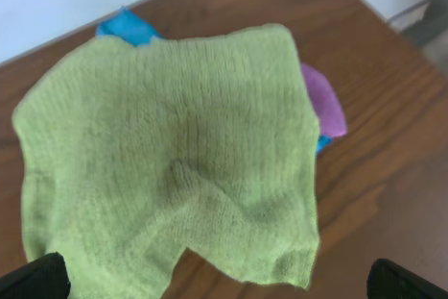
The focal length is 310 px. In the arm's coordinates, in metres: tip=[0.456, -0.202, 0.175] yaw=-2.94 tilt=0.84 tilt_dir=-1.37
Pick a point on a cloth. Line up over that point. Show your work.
Cloth: pixel (167, 129)
Spot straight below the gripper: (215, 295)
Gap right in the image ~ -0.037 m
Gap up in the image ~ 0.117 m
Image right, in the arm's axes = (cos(yaw), sin(yaw)) = (cos(-2.94), sin(-2.94)) = (-0.980, -0.200)
Image up, in the arm's axes = (-sin(yaw), cos(yaw)) = (0.200, -0.980)
Move = gap right * image right + gap up * image up = -0.037 * (-0.980, -0.200) + 0.117 * (0.200, -0.980) = (0.060, -0.107) m
Goal = tip + move = (0.456, -0.202) + (0.060, -0.107) = (0.516, -0.309) m
Length of the move = sqrt(0.060**2 + (-0.107)**2) = 0.123 m
Lined up before the move (within 0.02 m)? 0.123 >= 0.02, so no
